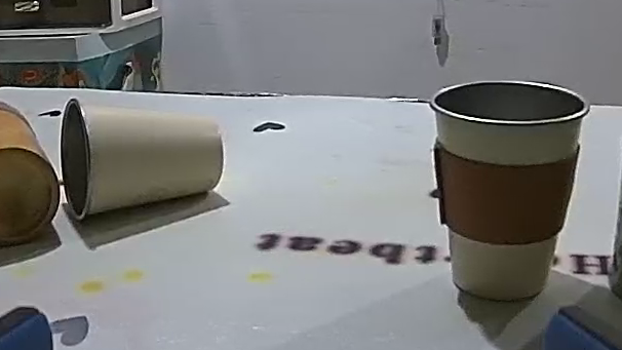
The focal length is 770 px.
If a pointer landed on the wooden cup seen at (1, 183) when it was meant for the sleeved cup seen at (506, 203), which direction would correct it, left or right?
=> Right.
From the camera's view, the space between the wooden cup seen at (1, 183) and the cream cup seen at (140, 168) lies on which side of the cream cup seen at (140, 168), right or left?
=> Left.
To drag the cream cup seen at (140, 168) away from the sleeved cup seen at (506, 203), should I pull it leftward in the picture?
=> Yes.
